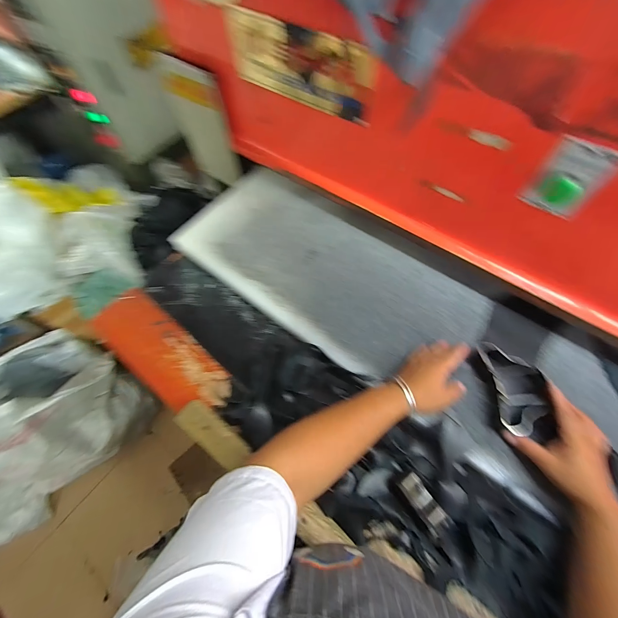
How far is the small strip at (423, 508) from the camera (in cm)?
40.1
